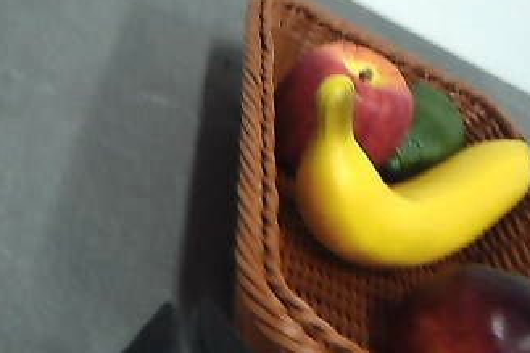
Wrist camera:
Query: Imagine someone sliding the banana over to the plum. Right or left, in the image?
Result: Right.
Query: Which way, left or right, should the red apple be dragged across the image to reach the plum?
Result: Right.
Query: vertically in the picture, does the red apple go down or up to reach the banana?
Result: Down.
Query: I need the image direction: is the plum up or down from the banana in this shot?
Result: Down.
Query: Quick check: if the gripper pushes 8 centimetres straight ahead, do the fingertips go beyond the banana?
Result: No.
